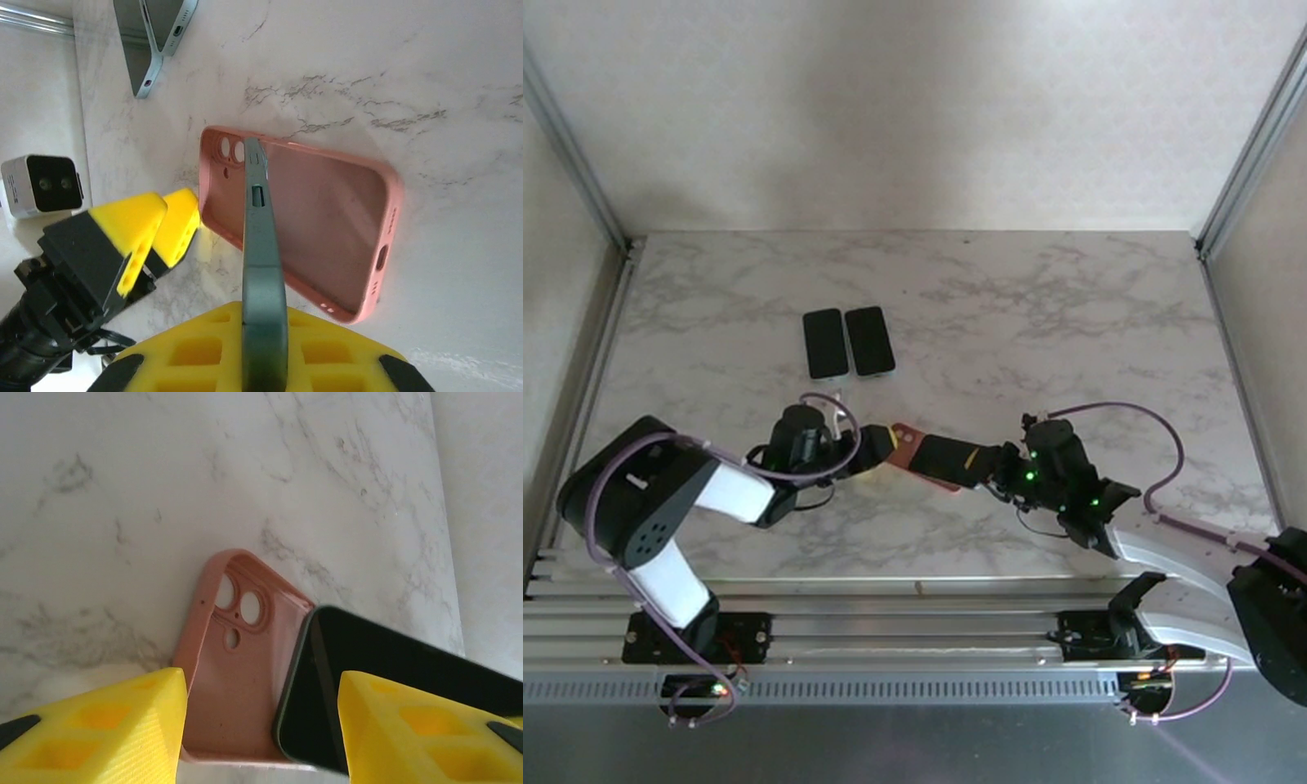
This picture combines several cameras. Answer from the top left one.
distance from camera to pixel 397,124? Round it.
Roughly 13 cm.
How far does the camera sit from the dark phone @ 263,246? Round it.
Roughly 7 cm.
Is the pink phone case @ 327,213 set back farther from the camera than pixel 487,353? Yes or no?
Yes.
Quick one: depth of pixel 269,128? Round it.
Roughly 19 cm.
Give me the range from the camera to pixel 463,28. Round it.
Roughly 11 cm.
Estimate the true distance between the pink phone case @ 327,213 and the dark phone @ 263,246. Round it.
Roughly 8 cm.
